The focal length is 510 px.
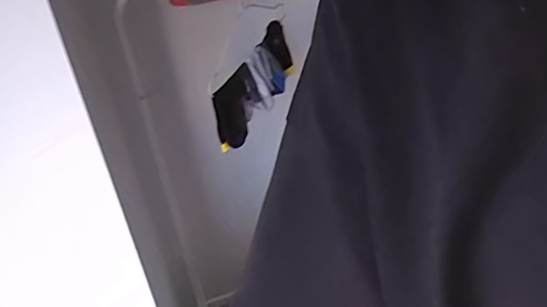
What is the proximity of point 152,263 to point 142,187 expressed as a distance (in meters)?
0.284

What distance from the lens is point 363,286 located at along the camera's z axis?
289 millimetres

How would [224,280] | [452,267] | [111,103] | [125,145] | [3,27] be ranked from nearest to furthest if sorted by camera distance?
1. [452,267]
2. [3,27]
3. [111,103]
4. [125,145]
5. [224,280]

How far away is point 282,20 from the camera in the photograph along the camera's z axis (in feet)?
4.179

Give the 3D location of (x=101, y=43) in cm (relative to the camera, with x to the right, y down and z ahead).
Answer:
(-35.8, -23.0, 105.7)

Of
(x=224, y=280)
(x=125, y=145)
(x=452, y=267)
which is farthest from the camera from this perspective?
(x=224, y=280)

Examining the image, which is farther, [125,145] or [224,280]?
[224,280]

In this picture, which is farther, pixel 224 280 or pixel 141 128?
pixel 224 280

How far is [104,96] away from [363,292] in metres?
0.976

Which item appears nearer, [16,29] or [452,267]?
[452,267]

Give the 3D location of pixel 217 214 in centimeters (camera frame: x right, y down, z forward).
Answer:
(-19.1, 21.0, 173.1)

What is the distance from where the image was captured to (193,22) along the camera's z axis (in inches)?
55.29

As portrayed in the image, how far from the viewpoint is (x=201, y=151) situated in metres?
1.585

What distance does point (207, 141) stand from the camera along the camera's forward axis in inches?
62.60

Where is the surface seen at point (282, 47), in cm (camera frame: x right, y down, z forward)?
(2.3, -26.6, 126.7)

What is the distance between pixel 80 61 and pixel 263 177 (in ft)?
3.198

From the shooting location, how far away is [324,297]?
32.9cm

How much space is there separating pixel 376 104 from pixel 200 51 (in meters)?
1.300

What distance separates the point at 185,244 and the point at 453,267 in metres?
1.493

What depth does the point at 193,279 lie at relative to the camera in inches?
66.90

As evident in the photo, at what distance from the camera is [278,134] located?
188.8 centimetres

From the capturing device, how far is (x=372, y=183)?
243mm

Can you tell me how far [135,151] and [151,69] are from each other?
0.761 ft
